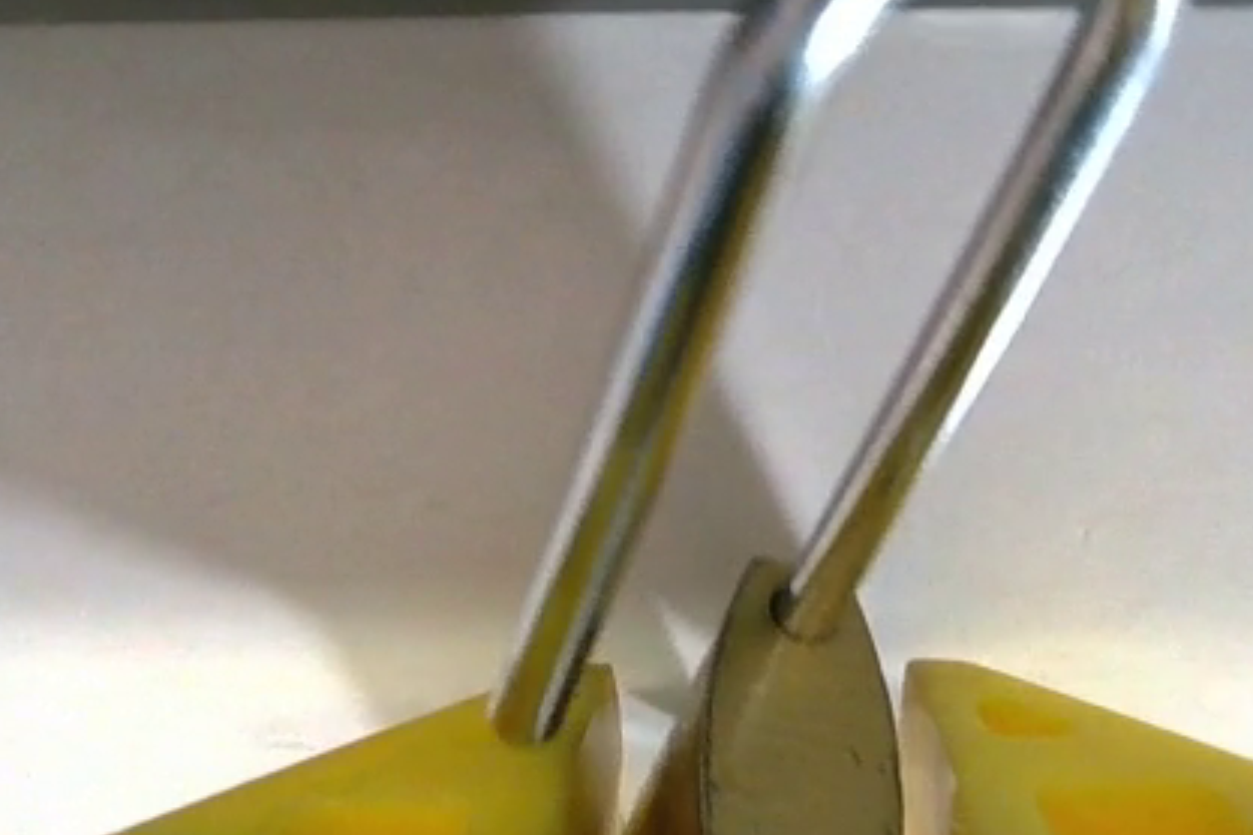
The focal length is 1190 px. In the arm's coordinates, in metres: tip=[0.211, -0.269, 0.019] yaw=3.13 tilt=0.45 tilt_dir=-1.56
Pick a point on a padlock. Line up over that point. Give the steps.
Padlock: at (797, 812)
Where the gripper would land: (757, 723)
Error right in the picture ≈ 0.002 m
Error up in the picture ≈ 0.002 m
Picture right, in the arm's axes = (cos(yaw), sin(yaw)) = (cos(3.13), sin(3.13)) = (-1.000, 0.012)
Picture up, in the arm's axes = (-sin(yaw), cos(yaw)) = (-0.012, -1.000)
Move = error right · picture right + error up · picture up = 0.002 · (-1.000, 0.012) + 0.002 · (-0.012, -1.000) = (-0.002, -0.002) m
New position = tip + move = (0.211, -0.269) + (-0.002, -0.002) = (0.209, -0.271) m
Distance to move = √((-0.002)² + (-0.002)²) = 0.003 m
Already lined up (within 0.02 m)? 0.003 < 0.02, so yes
